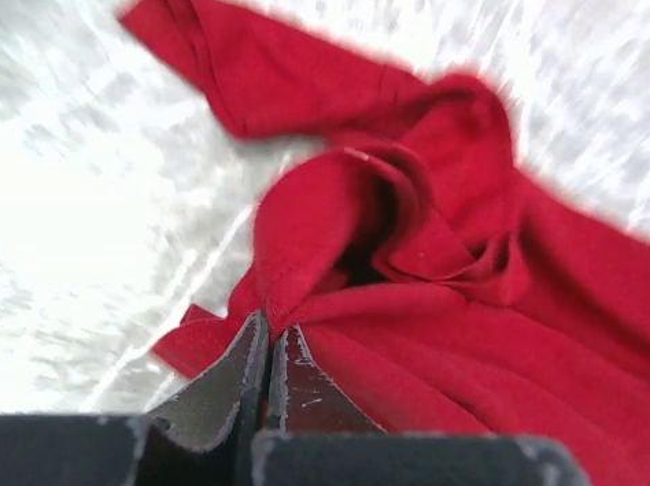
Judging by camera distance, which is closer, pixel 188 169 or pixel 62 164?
pixel 62 164

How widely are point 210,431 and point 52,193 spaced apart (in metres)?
0.289

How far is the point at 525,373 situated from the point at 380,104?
19.7cm

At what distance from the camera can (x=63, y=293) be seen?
1.013 feet

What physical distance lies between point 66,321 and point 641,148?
0.502 metres

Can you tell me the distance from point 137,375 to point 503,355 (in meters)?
0.229

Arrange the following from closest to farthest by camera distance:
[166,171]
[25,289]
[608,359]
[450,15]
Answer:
1. [25,289]
2. [166,171]
3. [608,359]
4. [450,15]

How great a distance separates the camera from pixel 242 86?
1.166 feet

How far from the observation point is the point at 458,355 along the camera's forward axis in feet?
1.085

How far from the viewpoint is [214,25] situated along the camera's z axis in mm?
351

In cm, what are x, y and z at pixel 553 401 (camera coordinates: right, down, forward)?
(13.8, 9.6, 32.6)

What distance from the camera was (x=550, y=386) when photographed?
34.2 centimetres

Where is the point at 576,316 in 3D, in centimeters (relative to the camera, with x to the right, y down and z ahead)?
(17.4, 5.1, 37.6)

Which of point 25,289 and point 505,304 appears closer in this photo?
point 25,289

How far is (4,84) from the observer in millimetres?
309

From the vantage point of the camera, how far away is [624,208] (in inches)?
19.28

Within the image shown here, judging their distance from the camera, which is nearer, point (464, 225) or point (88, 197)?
point (88, 197)

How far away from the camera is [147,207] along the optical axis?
1.092 ft

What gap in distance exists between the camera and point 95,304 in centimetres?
31.5

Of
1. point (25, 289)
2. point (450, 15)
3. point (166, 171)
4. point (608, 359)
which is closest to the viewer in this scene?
point (25, 289)

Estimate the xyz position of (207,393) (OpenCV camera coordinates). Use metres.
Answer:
(-0.020, 0.025, 0.088)

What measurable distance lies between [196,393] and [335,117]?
11.47 inches

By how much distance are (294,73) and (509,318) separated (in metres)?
0.217
